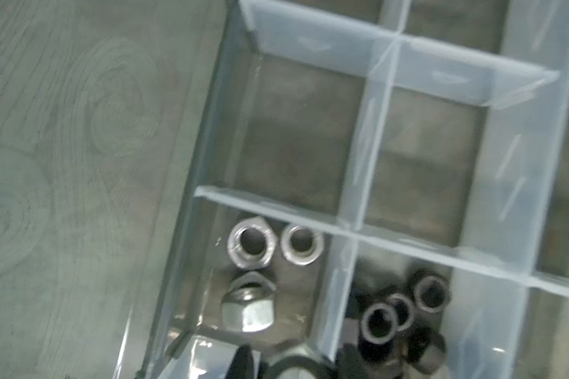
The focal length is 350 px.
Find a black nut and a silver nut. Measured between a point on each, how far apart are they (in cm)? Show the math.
Black nut: at (424, 347), depth ≈ 16.9 cm
Silver nut: at (250, 238), depth ≈ 18.8 cm
Gap across the image ≈ 9.6 cm
Depth gap = 18.8 - 16.9 = 1.9 cm
Total distance = √(gap across the image² + depth gap²) = √(9.6² + 1.9²) = 9.8 cm
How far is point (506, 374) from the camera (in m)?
0.13
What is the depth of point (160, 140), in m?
0.19
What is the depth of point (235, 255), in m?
0.18
